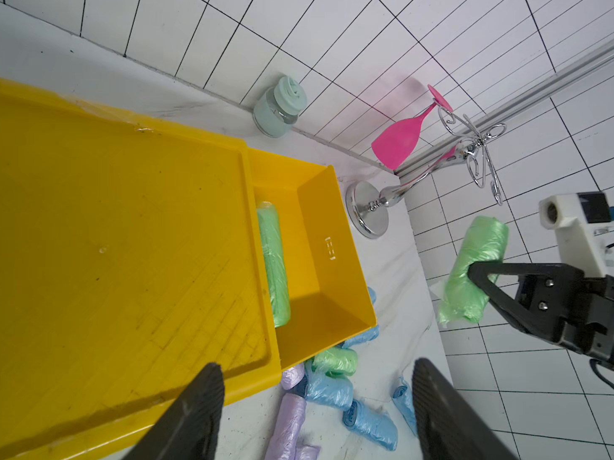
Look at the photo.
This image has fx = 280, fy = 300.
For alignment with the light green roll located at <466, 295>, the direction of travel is right.
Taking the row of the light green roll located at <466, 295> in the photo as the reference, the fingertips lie below it.
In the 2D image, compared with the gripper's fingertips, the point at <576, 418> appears lower.
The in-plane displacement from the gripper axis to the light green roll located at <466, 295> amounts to 6.2 inches right and 4.4 inches down.
